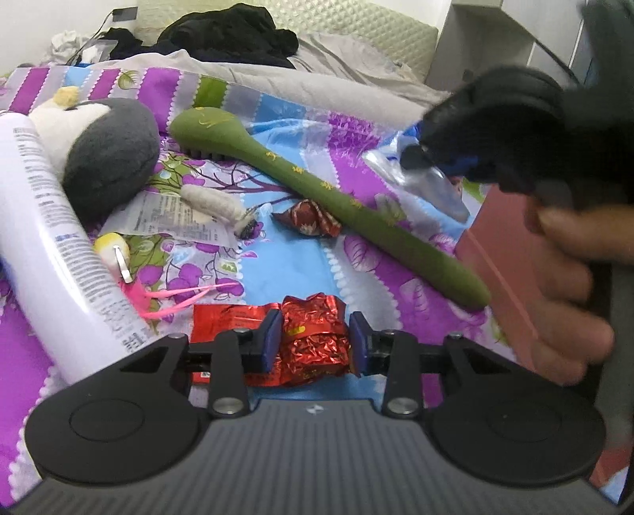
With pixel x growing to the right, is the x of the grey penguin plush at <103, 159> minus the x of the long green fabric massage hammer at <317, 190> negative or positive?
=> Negative
Suppose scene points in front of the lens get negative z values. Which object's z is the minimum of the two, the yellow clip toy at <113, 248> or the small red foil packet at <309, 218>?
=> The small red foil packet
Which side of the frame should the arm head for if it wants to avoid the grey penguin plush at <103, 159>: left or right?
=> Right
Tearing strips off a print of this image starting at its bottom, which of the crumpled red foil packet at <313, 337> or the yellow clip toy at <113, 248> is torn away first?
=> The crumpled red foil packet
Numbering them 1 and 2 from the right in this photo, which gets number 1, the yellow clip toy at <113, 248> or the woolly roll at <210, 202>?
=> The woolly roll
Drawing a vertical line through the small red foil packet at <309, 218>, how many of the woolly roll at <210, 202> and the small red foil packet at <309, 218> lie strictly to its right in the picture: one or none?
=> None
